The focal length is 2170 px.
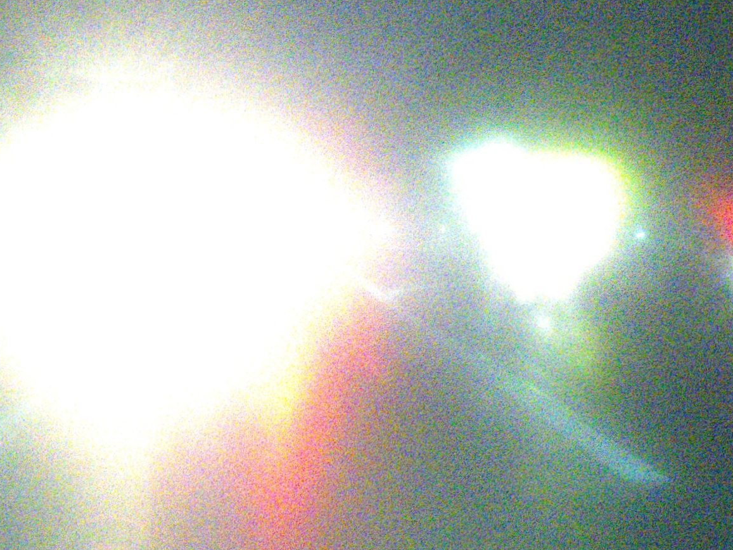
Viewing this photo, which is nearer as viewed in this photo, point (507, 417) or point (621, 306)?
point (621, 306)

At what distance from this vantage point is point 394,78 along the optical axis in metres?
66.6

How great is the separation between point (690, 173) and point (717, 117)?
1639 mm

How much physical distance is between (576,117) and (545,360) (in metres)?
8.01

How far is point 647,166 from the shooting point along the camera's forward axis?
5782cm

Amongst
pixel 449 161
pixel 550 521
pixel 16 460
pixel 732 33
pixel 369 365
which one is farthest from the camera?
pixel 449 161

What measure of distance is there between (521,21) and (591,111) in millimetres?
3009

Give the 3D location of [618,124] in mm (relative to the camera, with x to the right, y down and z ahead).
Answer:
(6669, -3954, 57732)

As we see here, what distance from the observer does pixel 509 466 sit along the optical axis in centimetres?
5263

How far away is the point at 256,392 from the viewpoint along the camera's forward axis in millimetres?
24398

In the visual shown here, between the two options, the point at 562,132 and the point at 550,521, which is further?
the point at 562,132

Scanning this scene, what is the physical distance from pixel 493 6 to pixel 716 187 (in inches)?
298

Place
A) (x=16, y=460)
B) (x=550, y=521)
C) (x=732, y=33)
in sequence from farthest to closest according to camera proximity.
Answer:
(x=732, y=33) > (x=550, y=521) > (x=16, y=460)

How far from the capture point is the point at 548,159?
190 ft

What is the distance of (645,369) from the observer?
5777 centimetres

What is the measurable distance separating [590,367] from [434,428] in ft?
21.8

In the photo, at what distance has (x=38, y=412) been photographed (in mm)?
15520

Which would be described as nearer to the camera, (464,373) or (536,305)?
(536,305)

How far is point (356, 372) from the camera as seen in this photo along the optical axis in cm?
2439

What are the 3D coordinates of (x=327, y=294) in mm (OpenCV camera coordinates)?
(-447, 226, 24590)

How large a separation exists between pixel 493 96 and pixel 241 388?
34.4m

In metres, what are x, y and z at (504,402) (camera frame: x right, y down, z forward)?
(3.35, 3.06, 53.02)

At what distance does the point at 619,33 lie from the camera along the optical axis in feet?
189
